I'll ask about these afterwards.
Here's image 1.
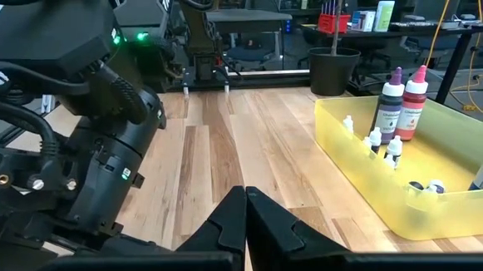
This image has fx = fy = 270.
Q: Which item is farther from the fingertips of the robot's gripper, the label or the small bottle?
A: label
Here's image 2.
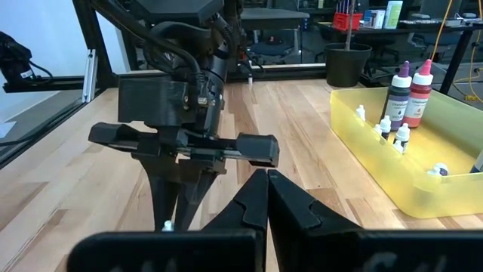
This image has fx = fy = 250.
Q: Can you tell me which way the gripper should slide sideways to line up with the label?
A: right
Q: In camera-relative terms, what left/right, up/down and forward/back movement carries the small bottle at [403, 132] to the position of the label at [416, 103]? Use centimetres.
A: right: 6.5, then up: 5.2, then forward: 6.2
